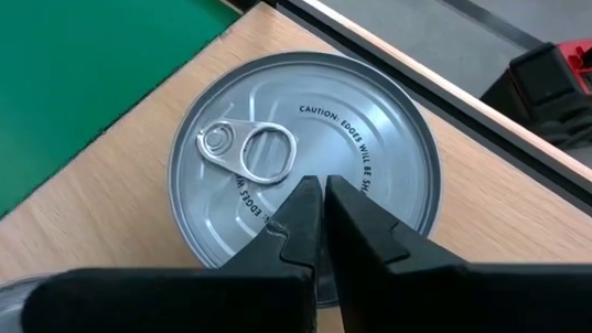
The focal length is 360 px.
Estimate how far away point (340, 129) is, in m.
0.120
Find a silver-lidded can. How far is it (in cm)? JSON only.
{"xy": [312, 93], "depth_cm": 12.5}
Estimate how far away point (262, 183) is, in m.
0.111
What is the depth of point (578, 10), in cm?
139.8
